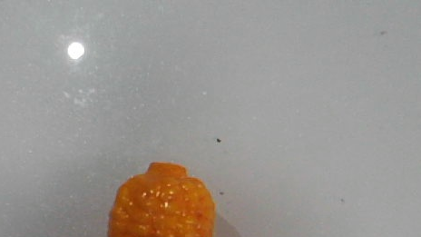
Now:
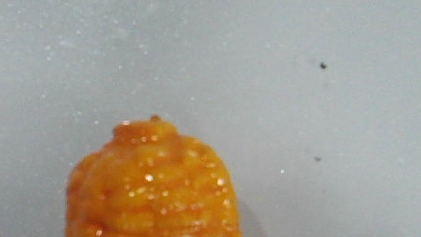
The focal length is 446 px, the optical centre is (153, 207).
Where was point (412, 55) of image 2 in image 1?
[270, 131]
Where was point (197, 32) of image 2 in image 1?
[149, 126]
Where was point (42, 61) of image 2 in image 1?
[59, 148]
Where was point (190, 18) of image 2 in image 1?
[144, 119]
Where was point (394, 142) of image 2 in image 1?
[266, 180]
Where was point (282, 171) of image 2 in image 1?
hidden
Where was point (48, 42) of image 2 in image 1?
[63, 137]
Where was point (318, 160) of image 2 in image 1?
[224, 193]
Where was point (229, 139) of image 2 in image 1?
hidden
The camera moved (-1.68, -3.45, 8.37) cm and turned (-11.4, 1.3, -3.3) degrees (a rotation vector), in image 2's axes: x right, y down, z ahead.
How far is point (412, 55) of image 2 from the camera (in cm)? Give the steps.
Same point in image 1: (270, 131)
Lens distortion: small
With the camera's turn undone = (270, 131) rotated by (11.4, -1.3, 3.3) degrees = (272, 43)
Parallax in x = 272 - 412 = -140 px
Pixels from centre = 272 - 153 = 119 px
Depth = (focal length * move right - pixels from centre * move ahead) / parallax = (446 * (-1.68) - 119 * 8.37) / (-140) = (-749.28 - 996.03) / (-140) = -1745.31 / (-140) = 12.5 cm
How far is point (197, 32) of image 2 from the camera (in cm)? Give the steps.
Same point in image 1: (149, 126)
Lens distortion: small
With the camera's turn undone = (149, 126) rotated by (11.4, -1.3, 3.3) degrees = (146, 29)
Parallax in x = 146 - 197 = -51 px
Pixels from centre = 146 - 153 = -7 px
Depth = (focal length * move right - pixels from centre * move ahead) / parallax = (446 * (-1.68) - (-7) * 8.37) / (-51) = (-749.28 - (-58.59)) / (-51) = -690.69 / (-51) = 13.5 cm
